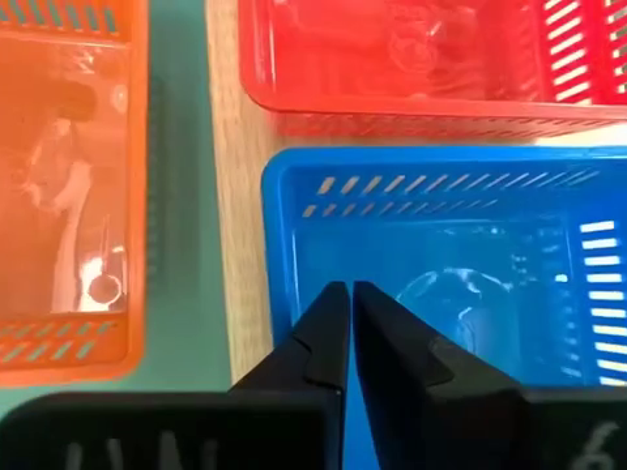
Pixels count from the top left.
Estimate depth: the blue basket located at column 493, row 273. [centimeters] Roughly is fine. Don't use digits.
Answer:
Nineteen centimetres.
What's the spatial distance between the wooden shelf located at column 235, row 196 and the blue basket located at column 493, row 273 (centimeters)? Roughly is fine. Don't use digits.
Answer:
Twelve centimetres.
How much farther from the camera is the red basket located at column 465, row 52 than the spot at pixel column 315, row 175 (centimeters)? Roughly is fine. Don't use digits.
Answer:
Nine centimetres.
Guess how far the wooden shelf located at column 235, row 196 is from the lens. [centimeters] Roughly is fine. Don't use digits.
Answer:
Sixteen centimetres.
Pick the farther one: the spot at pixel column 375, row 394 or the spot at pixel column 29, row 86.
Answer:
The spot at pixel column 29, row 86.
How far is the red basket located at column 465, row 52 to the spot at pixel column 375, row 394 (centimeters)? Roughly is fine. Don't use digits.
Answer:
Nineteen centimetres.
